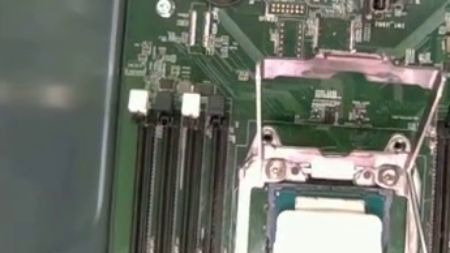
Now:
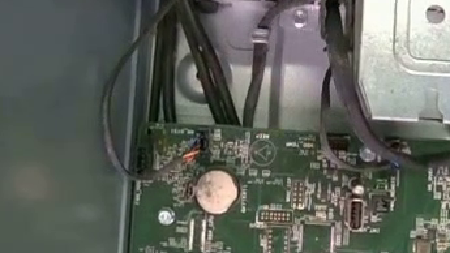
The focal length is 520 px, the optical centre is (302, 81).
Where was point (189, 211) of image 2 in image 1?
[191, 3]
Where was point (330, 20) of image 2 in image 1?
out of view
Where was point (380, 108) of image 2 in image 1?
out of view
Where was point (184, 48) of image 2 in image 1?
out of view
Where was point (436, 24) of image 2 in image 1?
out of view
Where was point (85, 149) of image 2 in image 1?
out of view
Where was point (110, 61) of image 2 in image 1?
out of view
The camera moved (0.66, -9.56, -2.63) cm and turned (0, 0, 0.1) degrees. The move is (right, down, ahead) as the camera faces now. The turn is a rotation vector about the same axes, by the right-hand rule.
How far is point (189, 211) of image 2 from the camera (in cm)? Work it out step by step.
Same point in image 1: (191, 3)
Lens distortion: small
With the camera's turn undone = (191, 3) rotated by (0, 0, -0.1) degrees = (191, 3)
Disparity in y = 3 − 211 = -208 px
Pixels from centre = 3 − 81 = -78 px
Depth = (focal length × move down − pixels from centre × move ahead) ÷ disparity = (520 × (-9.56) − (-78) × (-2.63)) ÷ (-208) = (-4971.2 − 205.14) ÷ (-208) = -5176.34 ÷ (-208) = 24.9 cm
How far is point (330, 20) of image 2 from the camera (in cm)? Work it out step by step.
Same point in image 1: out of view, so can't triangulate
Depth by eye ≈ 18.8 cm
